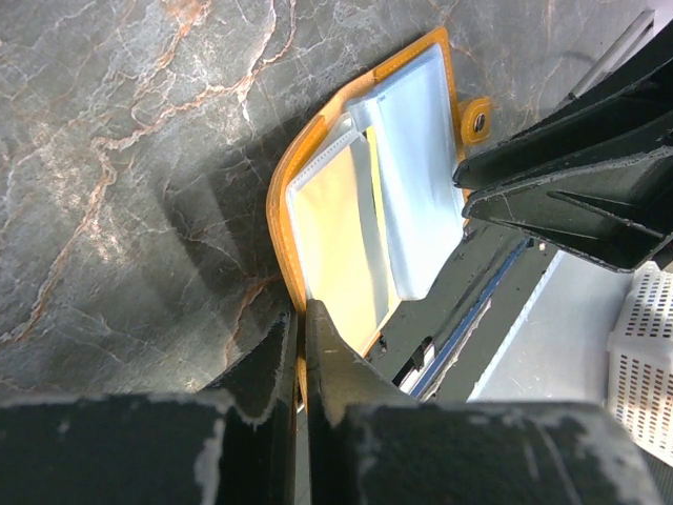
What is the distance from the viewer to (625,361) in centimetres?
64.5

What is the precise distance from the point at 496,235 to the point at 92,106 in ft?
0.863

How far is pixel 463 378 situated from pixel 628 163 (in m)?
0.165

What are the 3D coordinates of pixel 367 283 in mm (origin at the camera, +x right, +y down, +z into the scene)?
(12, 13, 186)

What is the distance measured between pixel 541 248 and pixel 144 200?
32.3 cm

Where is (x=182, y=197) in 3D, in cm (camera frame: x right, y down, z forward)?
(-4.5, -1.6, 12.9)

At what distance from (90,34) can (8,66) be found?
2.1 centimetres

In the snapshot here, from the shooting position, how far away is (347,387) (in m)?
0.081

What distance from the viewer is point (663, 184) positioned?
0.194m

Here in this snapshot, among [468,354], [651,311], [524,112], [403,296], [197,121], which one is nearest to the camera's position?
[197,121]

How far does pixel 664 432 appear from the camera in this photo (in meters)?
0.650

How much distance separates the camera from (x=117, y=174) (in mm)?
114

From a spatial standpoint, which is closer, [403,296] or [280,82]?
[280,82]

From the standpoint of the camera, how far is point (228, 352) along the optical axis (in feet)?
0.493

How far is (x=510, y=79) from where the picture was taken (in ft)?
0.953

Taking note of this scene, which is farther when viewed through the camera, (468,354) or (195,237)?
(468,354)

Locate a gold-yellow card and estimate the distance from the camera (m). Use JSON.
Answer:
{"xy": [333, 242], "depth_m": 0.159}

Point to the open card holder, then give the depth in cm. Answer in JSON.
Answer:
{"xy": [412, 179], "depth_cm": 20.1}

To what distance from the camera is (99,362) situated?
0.117m
